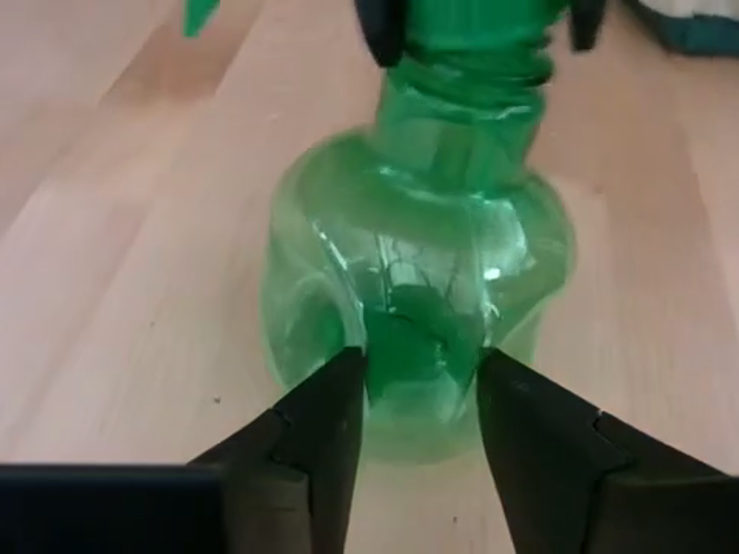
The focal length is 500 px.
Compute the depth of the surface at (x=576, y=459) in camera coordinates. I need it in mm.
About 63 mm from the camera.

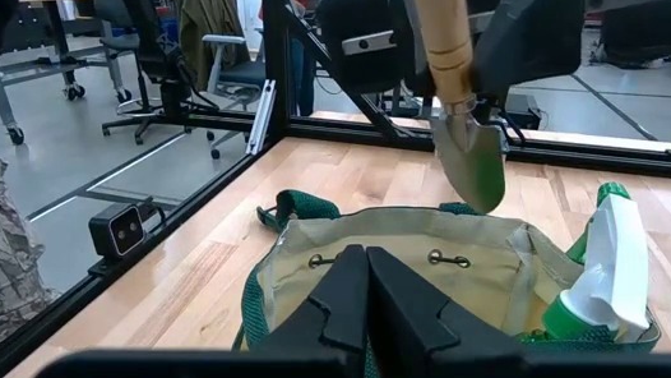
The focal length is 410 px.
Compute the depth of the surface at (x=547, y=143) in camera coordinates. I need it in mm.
About 727 mm from the camera.

